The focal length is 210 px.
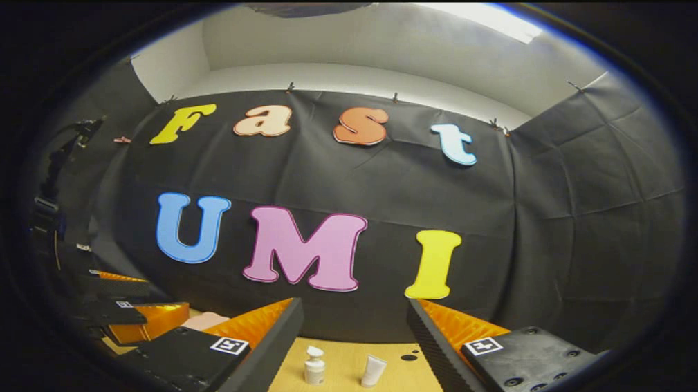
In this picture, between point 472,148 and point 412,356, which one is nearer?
point 412,356

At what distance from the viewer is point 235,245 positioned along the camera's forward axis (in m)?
0.60

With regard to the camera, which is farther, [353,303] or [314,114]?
[314,114]

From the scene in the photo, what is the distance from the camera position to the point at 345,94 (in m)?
0.81

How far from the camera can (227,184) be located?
2.143 feet

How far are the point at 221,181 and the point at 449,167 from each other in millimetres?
844

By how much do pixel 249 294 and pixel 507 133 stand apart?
1480 mm

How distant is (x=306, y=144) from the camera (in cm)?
70.0

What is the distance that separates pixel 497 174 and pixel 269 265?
98.8 cm

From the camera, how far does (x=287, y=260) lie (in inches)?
23.42

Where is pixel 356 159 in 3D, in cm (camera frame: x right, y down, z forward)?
(2.5, -14.3, 70.4)

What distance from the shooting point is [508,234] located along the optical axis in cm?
67.5

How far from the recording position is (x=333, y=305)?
1.910 feet

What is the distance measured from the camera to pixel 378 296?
59.7 cm

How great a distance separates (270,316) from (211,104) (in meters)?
0.99

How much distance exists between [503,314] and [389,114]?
1.07 meters

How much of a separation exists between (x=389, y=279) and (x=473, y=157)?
25.92 inches

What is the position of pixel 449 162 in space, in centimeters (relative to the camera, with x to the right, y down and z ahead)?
(37.9, -16.0, 72.9)

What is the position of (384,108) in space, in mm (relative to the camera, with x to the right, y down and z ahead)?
(141, -426, 797)

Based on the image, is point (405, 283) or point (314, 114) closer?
point (405, 283)

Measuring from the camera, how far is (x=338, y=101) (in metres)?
0.79
